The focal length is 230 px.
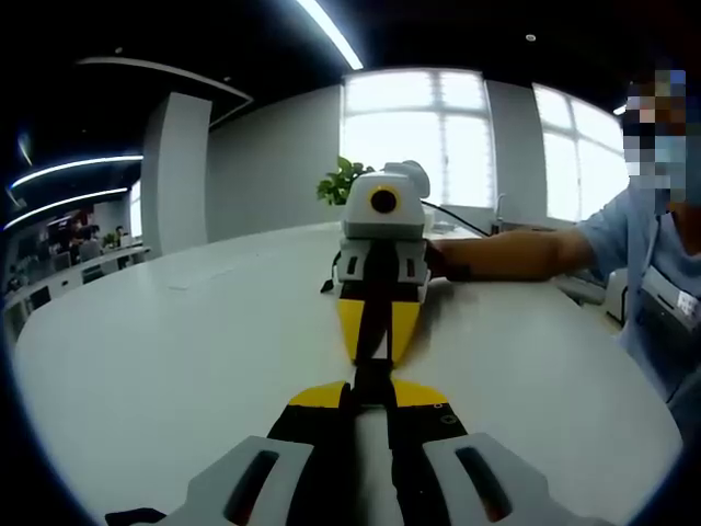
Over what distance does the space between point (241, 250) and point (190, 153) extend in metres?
2.627

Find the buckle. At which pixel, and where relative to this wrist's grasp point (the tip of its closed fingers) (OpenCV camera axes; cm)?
(372, 367), offset (1.1, 1.0, 1.8)

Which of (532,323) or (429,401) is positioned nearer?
(429,401)

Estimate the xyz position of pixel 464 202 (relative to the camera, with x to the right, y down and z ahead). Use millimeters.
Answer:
(1037, -722, 2052)

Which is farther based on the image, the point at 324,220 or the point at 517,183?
the point at 324,220

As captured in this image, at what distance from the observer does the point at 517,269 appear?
1.013 feet

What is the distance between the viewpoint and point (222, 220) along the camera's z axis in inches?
120.18

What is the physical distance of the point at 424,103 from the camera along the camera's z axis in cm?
187.5

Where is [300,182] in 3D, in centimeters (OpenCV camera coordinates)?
(-70.2, -109.1, 251.9)

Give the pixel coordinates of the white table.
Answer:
(164, 351)

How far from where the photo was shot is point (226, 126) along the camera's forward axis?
2.665 meters

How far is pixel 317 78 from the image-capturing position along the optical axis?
2030 mm

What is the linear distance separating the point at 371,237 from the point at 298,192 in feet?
8.607

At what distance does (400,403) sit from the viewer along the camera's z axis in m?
0.085

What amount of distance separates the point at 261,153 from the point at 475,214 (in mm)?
2714

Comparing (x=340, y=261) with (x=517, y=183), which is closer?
(x=340, y=261)

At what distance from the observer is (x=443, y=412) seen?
7.3cm

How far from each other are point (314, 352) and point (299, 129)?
2.928 meters

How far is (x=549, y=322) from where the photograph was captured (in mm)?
191
